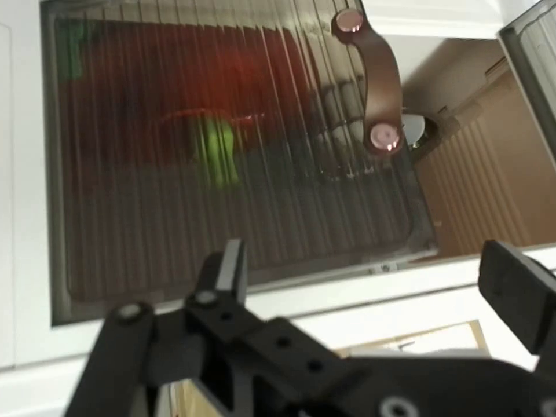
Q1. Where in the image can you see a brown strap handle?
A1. <384, 80>

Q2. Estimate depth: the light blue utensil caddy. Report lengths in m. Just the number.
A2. Not in this picture.

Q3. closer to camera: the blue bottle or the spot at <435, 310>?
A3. Blue bottle not found.

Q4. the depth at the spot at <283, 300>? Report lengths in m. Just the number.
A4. 0.240

